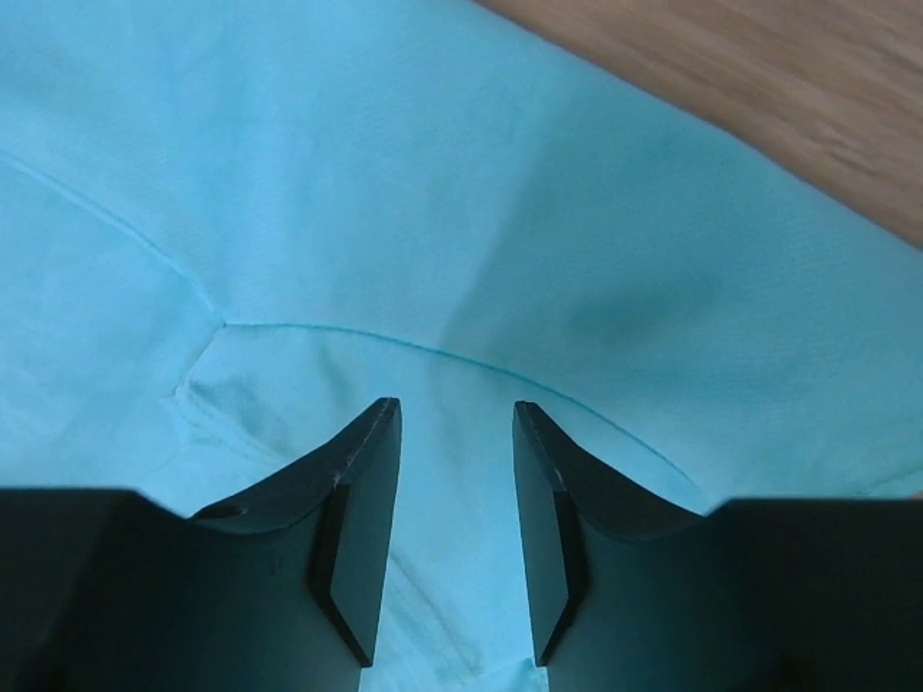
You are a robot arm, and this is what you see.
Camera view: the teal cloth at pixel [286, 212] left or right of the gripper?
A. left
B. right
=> A
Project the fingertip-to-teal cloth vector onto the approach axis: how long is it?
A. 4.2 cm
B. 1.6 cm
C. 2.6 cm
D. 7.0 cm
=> D
